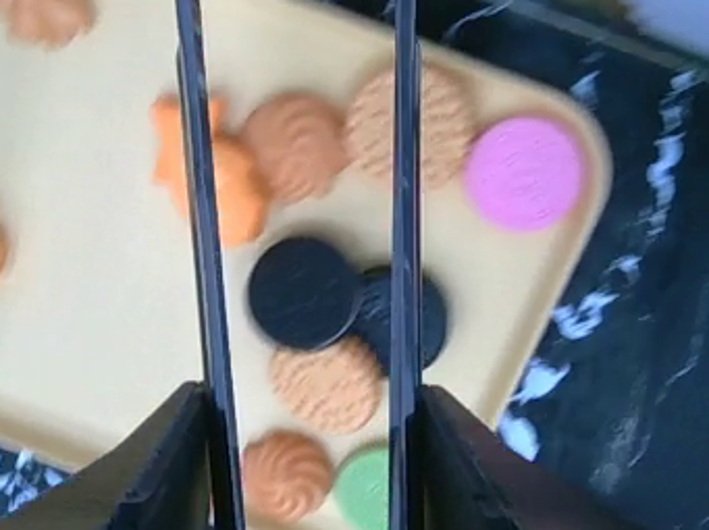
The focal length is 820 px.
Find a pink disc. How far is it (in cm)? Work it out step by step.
Position in the image: (524, 165)
Edges: (464, 173), (583, 173)
Size in the image = 583 - 464 = 119 px
True size ≈ 4.3 cm
Depth = focal length * true size / size in the image = 820 * 4.3 / 119 = 29.6 cm
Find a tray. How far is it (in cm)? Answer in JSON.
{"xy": [48, 362], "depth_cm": 35.9}
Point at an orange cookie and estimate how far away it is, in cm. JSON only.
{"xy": [329, 387], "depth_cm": 32.8}
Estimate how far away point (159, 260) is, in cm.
33.9
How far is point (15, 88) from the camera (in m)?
0.323
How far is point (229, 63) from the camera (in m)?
0.311
